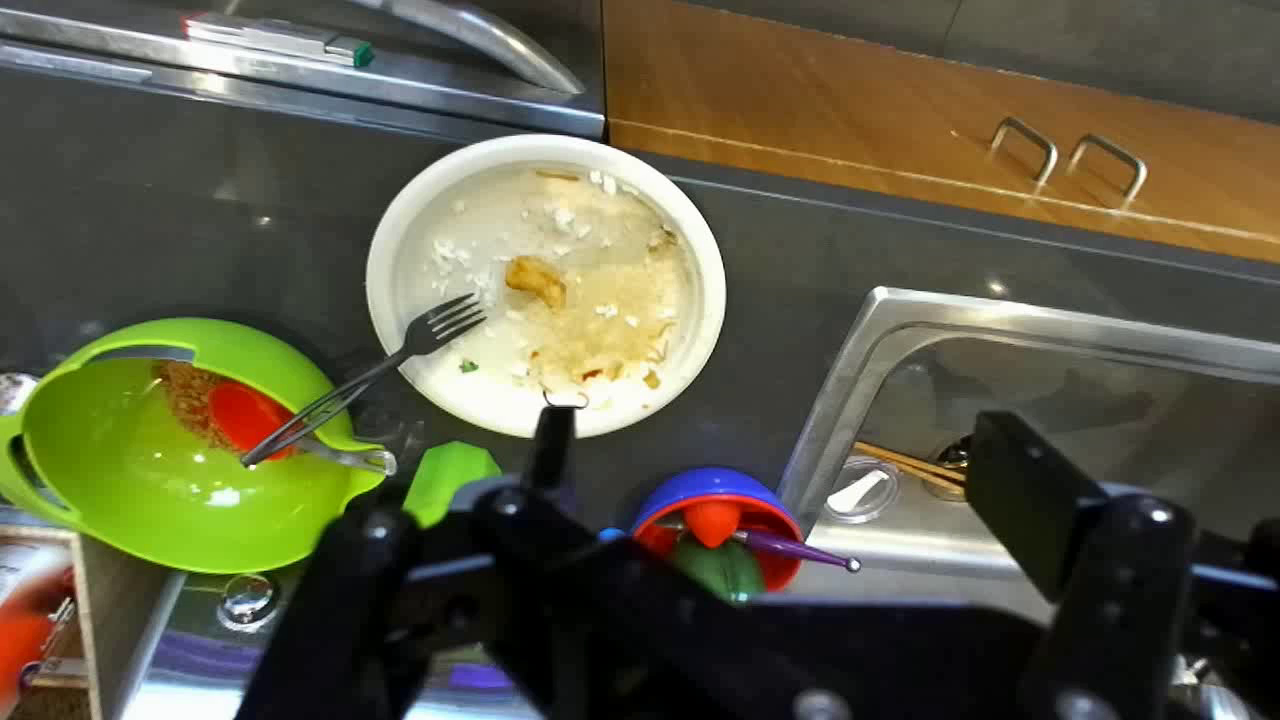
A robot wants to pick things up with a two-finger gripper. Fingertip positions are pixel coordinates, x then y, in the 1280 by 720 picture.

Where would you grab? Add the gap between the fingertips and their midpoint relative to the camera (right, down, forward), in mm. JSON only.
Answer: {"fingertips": [[526, 301], [552, 250]], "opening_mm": 41, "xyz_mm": [-64, -53, 466]}

